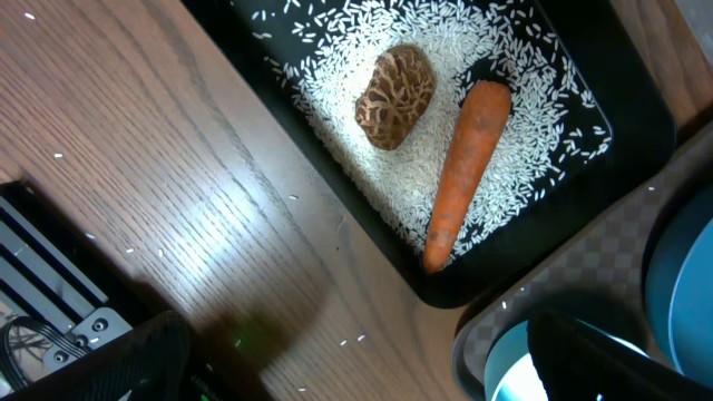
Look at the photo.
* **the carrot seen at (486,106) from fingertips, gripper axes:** right 0.08 metres, then up 0.03 metres, then forward 0.15 metres
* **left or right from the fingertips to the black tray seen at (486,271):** right
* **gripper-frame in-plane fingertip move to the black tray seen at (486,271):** right 0.09 metres, then down 0.09 metres
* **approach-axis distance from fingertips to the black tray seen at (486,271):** 0.14 metres
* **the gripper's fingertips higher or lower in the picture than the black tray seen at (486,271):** lower
